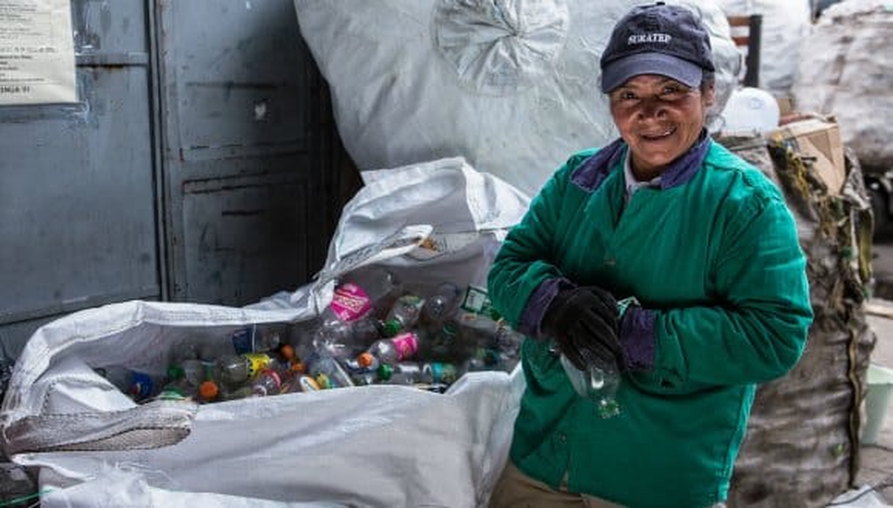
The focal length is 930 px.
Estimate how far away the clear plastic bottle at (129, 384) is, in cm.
252.9
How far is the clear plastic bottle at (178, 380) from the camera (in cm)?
258.0
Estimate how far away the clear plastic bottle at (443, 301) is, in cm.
302.9
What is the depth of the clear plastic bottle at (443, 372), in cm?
273.2
